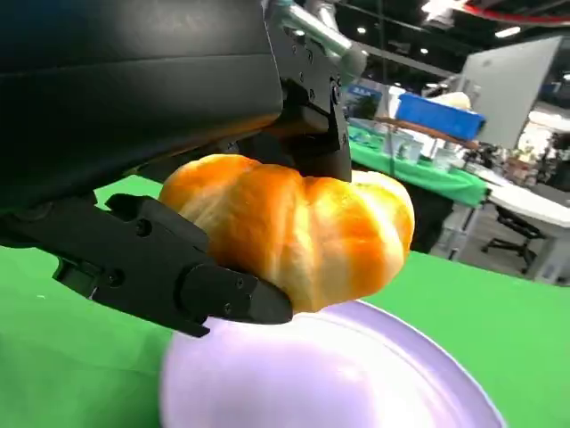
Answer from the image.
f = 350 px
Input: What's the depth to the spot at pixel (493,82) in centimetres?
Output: 131.7 cm
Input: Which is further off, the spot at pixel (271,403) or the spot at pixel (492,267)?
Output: The spot at pixel (492,267)
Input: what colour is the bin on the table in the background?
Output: blue
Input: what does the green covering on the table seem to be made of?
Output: fabric, by the look of it
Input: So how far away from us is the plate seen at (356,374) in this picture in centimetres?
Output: 24.0 cm
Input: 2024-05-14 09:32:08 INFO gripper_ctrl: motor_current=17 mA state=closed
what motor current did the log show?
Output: 17 mA
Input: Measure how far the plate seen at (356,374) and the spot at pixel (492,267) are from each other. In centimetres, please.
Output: 295.9 cm
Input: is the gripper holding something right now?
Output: yes, it has a piece of bread between its fingers.
